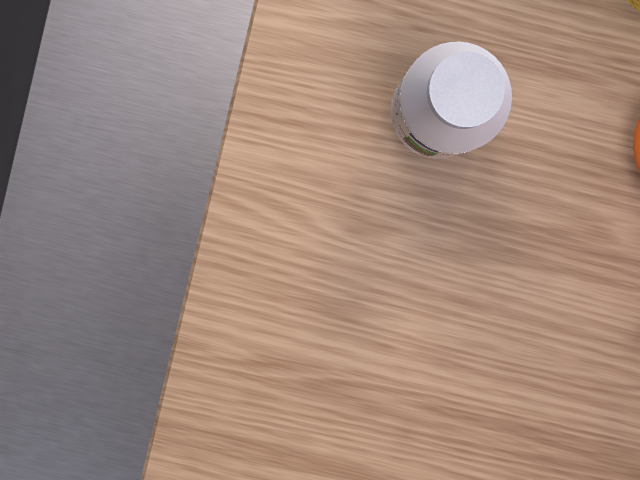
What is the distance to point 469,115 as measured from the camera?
0.488 m

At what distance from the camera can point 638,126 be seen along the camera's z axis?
577mm

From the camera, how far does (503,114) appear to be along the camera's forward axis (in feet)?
1.699

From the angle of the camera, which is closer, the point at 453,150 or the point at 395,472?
the point at 453,150

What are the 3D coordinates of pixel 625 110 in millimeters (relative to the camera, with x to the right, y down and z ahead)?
(151, -64, 607)

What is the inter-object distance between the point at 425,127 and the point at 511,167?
0.106 m

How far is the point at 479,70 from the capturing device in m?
0.488

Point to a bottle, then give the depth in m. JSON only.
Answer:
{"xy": [451, 101], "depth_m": 0.488}

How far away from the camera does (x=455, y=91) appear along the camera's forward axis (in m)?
0.488

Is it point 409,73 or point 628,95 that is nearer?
point 409,73

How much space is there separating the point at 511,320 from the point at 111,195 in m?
0.676

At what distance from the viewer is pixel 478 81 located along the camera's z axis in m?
0.488

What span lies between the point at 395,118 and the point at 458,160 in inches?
1.89

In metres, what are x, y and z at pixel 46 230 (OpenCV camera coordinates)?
(-0.270, -0.009, 1.211)

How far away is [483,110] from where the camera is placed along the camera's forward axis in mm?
488

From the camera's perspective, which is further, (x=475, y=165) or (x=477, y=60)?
(x=475, y=165)

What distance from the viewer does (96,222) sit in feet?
3.972

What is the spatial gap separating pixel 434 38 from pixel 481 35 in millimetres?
23
